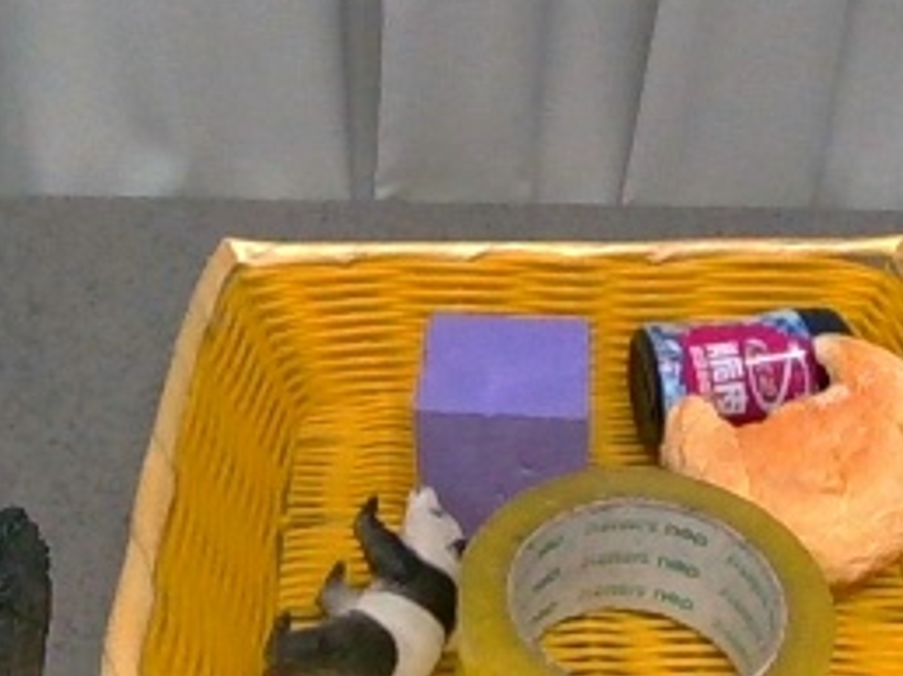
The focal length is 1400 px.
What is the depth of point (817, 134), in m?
0.693
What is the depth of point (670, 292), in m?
0.554
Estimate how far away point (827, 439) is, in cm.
45.6
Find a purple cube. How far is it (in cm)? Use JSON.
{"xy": [502, 404], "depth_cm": 45.1}
